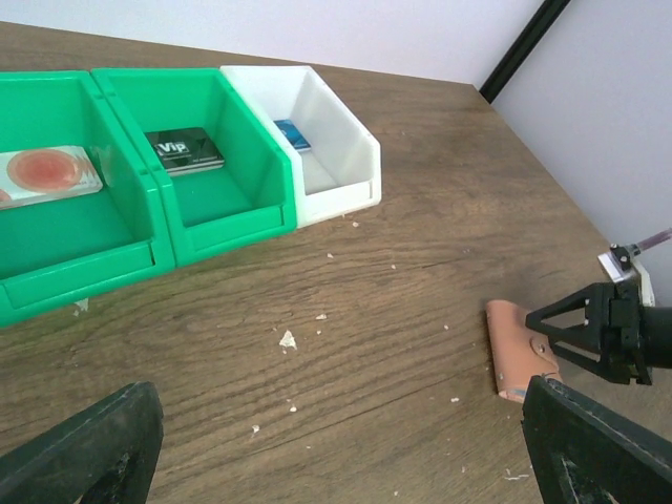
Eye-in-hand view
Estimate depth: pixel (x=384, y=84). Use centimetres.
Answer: Estimated at 72.0 cm.
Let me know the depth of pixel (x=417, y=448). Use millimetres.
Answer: Looks like 344 mm.
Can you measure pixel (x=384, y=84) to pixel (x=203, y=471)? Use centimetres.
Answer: Roughly 65.3 cm.
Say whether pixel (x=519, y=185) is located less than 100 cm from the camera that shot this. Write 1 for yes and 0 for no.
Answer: 1
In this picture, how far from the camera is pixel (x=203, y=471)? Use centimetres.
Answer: The depth is 27.5 cm.
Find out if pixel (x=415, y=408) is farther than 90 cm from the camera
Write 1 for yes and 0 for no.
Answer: 0
